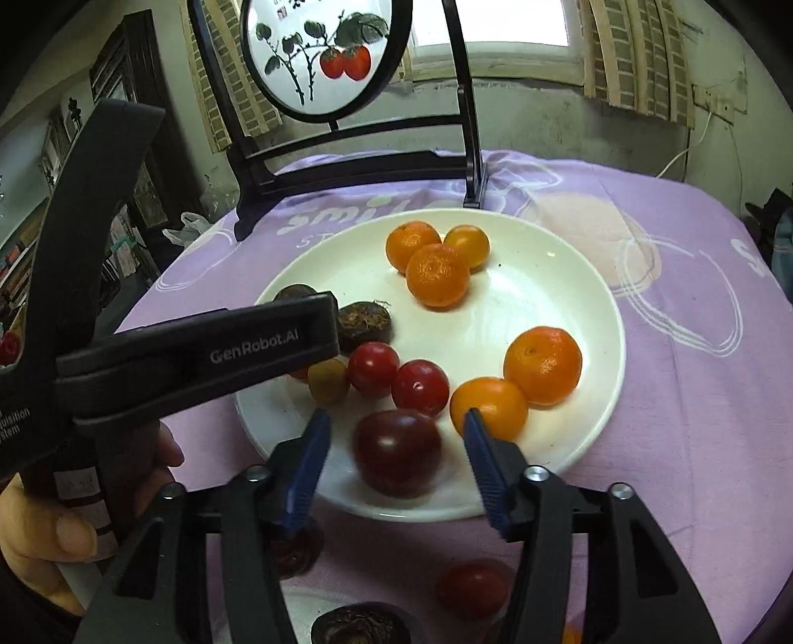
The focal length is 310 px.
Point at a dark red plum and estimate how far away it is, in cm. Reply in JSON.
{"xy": [398, 454], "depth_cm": 11.6}
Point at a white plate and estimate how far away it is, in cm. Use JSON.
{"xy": [545, 278], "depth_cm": 21.3}
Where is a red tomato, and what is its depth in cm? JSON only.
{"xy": [474, 587], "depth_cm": 9.1}
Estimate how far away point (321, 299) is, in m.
0.095
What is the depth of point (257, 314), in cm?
8.2
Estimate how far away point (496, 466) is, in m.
0.082
